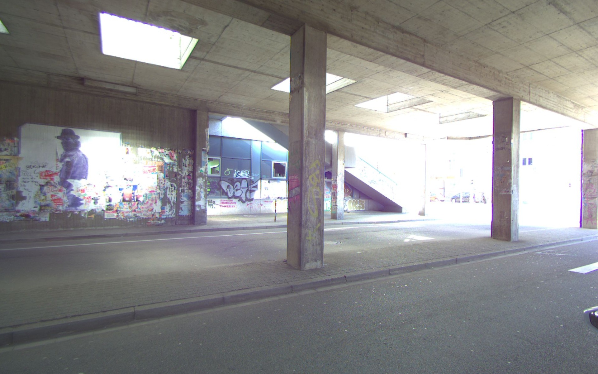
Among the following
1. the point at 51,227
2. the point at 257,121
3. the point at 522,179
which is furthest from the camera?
the point at 522,179

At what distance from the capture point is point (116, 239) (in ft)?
28.8

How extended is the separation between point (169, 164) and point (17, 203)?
4615mm

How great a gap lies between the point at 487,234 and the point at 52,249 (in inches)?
465

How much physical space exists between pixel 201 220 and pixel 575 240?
12.8 metres

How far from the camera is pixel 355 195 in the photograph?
21.4 metres

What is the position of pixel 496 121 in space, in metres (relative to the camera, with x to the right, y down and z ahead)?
(5.87, -1.96, 9.21)

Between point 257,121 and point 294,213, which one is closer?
point 294,213

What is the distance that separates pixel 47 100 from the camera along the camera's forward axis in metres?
9.97

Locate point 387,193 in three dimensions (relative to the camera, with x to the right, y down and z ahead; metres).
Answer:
(5.74, 0.28, 20.44)

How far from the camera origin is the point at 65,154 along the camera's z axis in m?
10.2

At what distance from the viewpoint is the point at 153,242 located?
828cm

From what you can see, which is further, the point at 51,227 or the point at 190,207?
the point at 190,207

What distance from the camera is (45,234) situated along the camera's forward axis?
9046mm

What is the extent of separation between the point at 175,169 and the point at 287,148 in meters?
7.96

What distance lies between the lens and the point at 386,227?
39.9 feet

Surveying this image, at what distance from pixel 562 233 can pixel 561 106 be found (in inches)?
173

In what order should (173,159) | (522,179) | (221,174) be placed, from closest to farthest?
(173,159) < (221,174) < (522,179)

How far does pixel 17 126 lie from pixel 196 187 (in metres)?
5.69

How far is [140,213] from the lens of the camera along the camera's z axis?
11331mm

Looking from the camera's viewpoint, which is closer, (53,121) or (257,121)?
(53,121)

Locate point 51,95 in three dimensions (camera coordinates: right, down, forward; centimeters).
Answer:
(-816, -293, 1001)

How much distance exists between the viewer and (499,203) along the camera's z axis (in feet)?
29.9
